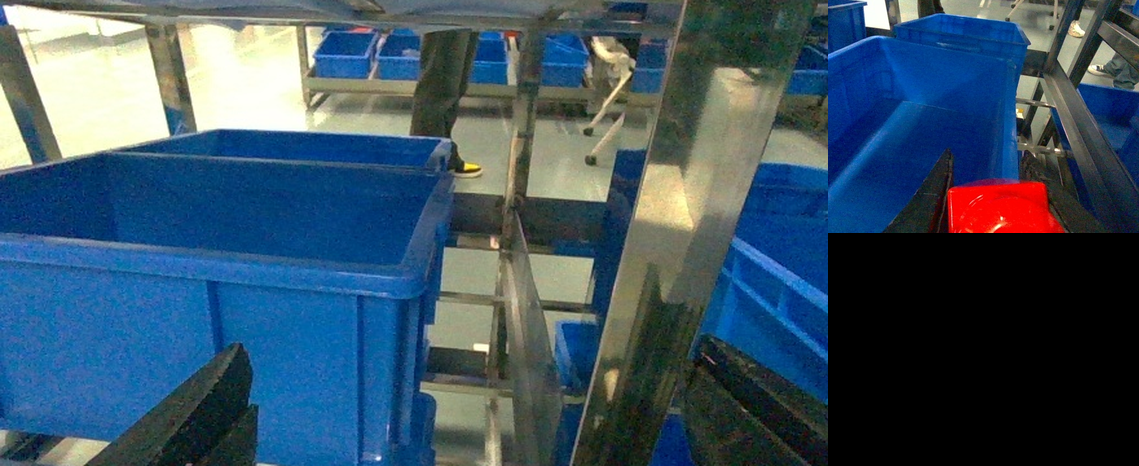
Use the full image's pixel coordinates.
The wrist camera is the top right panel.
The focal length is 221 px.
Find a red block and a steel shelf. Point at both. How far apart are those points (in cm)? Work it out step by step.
Red block: pixel (998, 208), depth ≈ 6.3 cm
Steel shelf: pixel (1084, 129), depth ≈ 53.6 cm
Gap in the image plane ≈ 28.0 cm
Depth gap = 53.6 − 6.3 = 47.3 cm
Distance = √(gap in the image plane² + depth gap²) = √(28.0² + 47.3²) = 55.0 cm
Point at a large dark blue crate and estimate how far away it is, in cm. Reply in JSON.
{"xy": [841, 95], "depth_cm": 41.0}
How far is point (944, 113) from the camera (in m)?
0.540
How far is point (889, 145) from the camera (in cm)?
44.1
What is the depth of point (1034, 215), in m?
0.063
